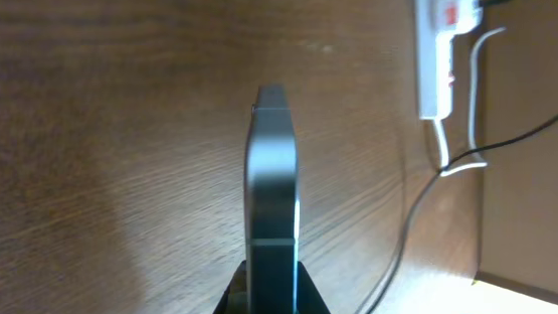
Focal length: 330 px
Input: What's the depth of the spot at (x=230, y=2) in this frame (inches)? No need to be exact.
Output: The camera is 8 inches from the spot at (x=230, y=2).
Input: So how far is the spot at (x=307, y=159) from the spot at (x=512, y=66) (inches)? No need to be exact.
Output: Looks like 27 inches.
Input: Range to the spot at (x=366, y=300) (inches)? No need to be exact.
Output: About 14 inches.
